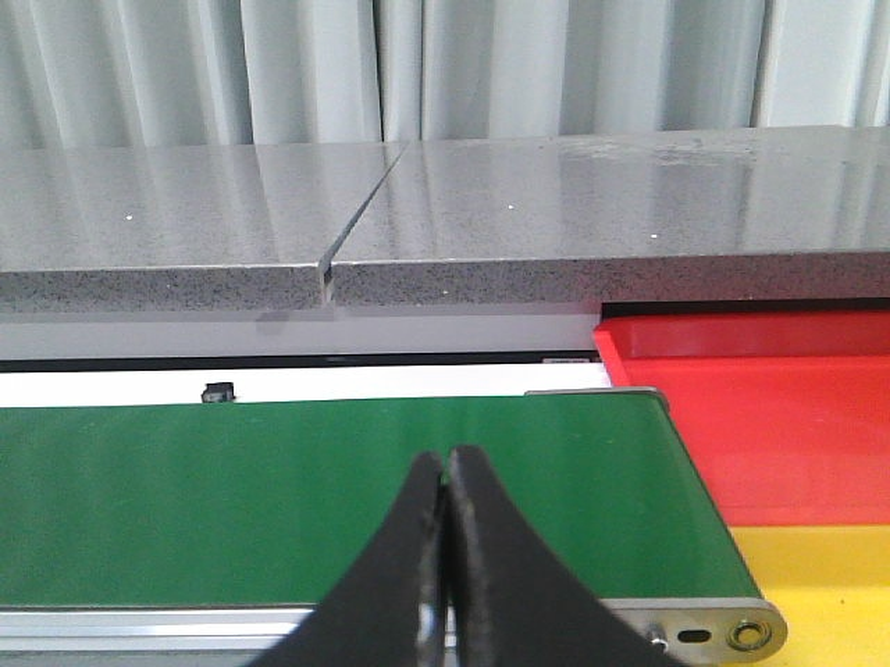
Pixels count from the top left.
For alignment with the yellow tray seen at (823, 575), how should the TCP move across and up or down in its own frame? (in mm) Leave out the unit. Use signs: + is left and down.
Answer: -183, 166
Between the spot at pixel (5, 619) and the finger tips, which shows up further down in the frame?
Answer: the spot at pixel (5, 619)
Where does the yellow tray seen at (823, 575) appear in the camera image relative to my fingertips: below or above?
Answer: below
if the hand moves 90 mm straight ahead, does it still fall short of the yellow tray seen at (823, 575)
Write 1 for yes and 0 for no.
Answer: 1
